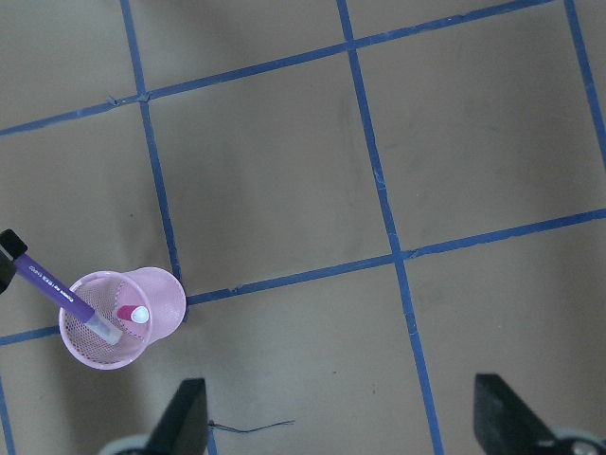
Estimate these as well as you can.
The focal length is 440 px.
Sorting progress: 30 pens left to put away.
### Distance of the spot at pixel (69, 63) from the lens?
51.4cm.

### What's the depth of the spot seen at (155, 283) in this frame?
44.6cm.

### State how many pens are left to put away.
There are 30 pens left to put away.

### Distance between the spot seen at (155, 283) and the spot at pixel (99, 427) please
20.5cm.

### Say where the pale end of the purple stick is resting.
In the pink holder

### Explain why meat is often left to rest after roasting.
Resting lets the juices settle back into the meat so fewer run out when it is cut.

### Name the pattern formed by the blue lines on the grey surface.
Grid

### Camera-to-spot at pixel (294, 124) range?
49.3cm.

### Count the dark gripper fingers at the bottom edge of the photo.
Two

